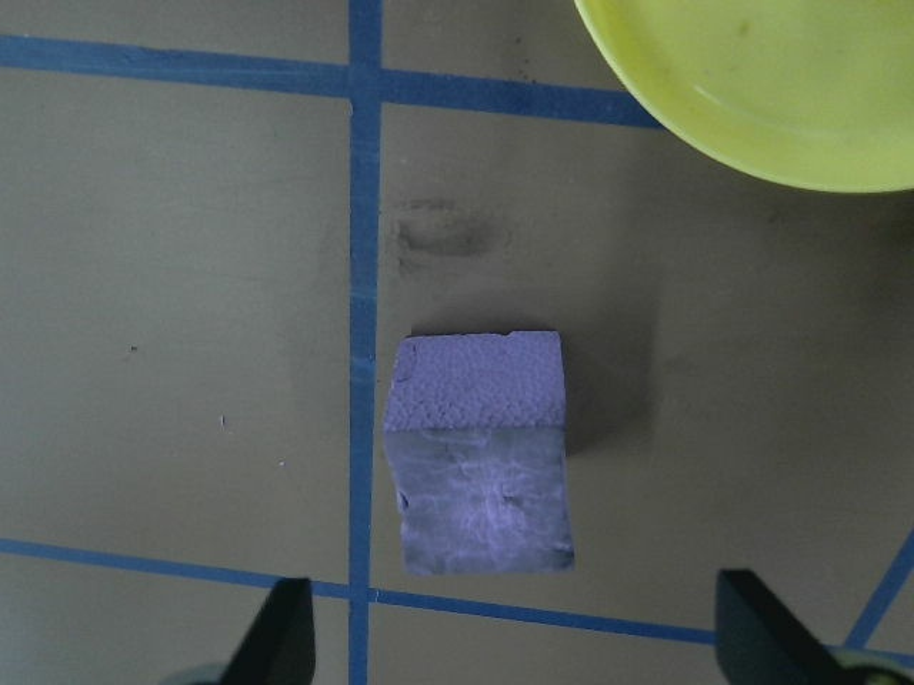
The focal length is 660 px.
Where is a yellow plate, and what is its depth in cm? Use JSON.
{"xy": [791, 92], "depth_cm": 19.2}
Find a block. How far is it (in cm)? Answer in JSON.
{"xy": [474, 417], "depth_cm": 20.0}
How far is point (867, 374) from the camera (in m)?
0.240
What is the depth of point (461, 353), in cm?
23.5
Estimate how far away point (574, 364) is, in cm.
24.9
